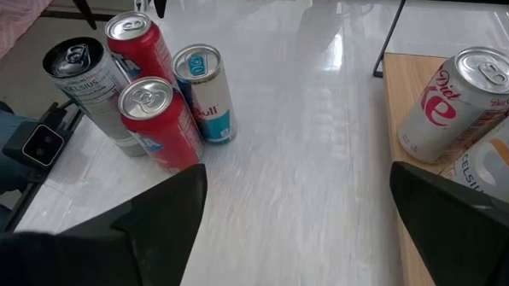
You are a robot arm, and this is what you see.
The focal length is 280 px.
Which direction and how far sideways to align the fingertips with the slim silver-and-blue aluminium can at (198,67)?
8.5 centimetres to the left
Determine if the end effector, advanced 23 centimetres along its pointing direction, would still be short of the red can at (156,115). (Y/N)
N
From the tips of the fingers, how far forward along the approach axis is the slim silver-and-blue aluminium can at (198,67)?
18.8 centimetres
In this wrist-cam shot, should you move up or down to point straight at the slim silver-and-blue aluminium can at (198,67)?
up
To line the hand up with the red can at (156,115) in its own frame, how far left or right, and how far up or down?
12.0 centimetres to the left and 2.0 centimetres down
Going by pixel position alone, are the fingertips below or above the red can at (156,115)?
below
